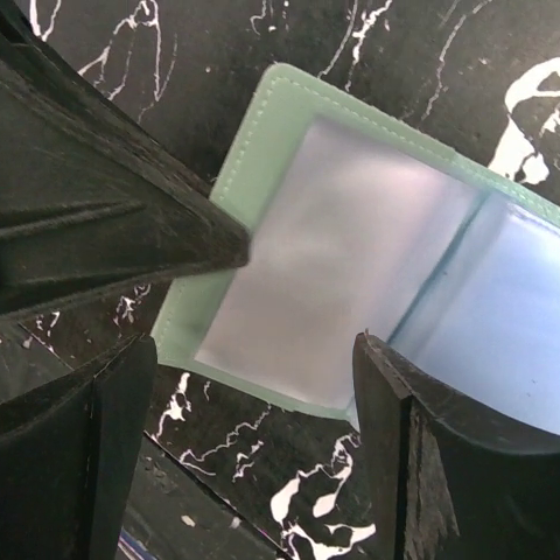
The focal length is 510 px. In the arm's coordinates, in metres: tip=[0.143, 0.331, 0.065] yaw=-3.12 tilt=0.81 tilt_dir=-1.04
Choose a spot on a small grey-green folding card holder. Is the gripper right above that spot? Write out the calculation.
Small grey-green folding card holder: at (412, 250)
Going straight down, the gripper lands at: (282, 327)
Offset right in the image ≈ 0.039 m
Offset up in the image ≈ 0.026 m
Image right, in the arm's axes = (cos(yaw), sin(yaw)) = (cos(-3.12), sin(-3.12)) = (-1.000, -0.022)
Image up, in the arm's axes = (-sin(yaw), cos(yaw)) = (0.022, -1.000)
Move = offset right * image right + offset up * image up = 0.039 * (-1.000, -0.022) + 0.026 * (0.022, -1.000) = (-0.038, -0.027) m
Goal = tip + move = (0.143, 0.331) + (-0.038, -0.027) = (0.105, 0.304) m
Distance to move = sqrt((-0.038)^2 + (-0.027)^2) = 0.047 m
Lined up (within 0.02 m)? 0.047 >= 0.02, so no
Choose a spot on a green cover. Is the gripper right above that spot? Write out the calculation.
Green cover: at (295, 98)
Going straight down, the gripper lands at: (282, 327)
Offset right in the image ≈ 0.013 m
Offset up in the image ≈ 0.069 m
Image right, in the arm's axes = (cos(yaw), sin(yaw)) = (cos(-3.12), sin(-3.12)) = (-1.000, -0.022)
Image up, in the arm's axes = (-sin(yaw), cos(yaw)) = (0.022, -1.000)
Move = offset right * image right + offset up * image up = 0.013 * (-1.000, -0.022) + 0.069 * (0.022, -1.000) = (-0.011, -0.069) m
Goal = tip + move = (0.143, 0.331) + (-0.011, -0.069) = (0.132, 0.262) m
Distance to move = sqrt((-0.011)^2 + (-0.069)^2) = 0.070 m
Lined up (within 0.02 m)? 0.070 >= 0.02, so no
